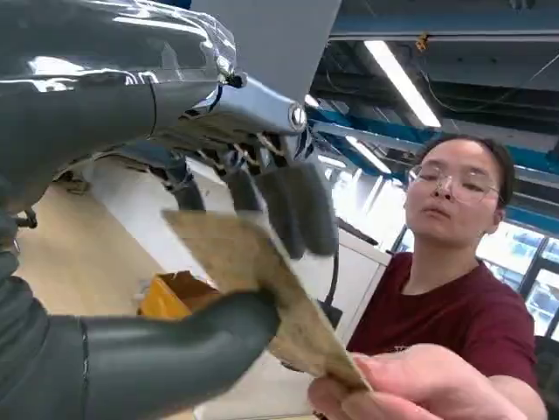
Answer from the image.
Q: Checking: how far is point (x=445, y=224) from my camera right now, in cm?
A: 59.5 cm.
Q: If I'm looking through this camera, how far away is point (x=476, y=212), in cm?
A: 58.6 cm.
Q: Report the point-to-point distance between point (x=469, y=179) and point (x=464, y=270). In cm, please.
A: 15.4 cm.
Q: From where this photo was taken, how far away is point (x=469, y=179), in cm?
A: 58.4 cm.
Q: Estimate how far from the lens point (x=481, y=166) is. In cm, please.
A: 57.9 cm.
Q: Looking at this photo, what's the depth of point (x=464, y=270), in cm?
A: 62.3 cm.
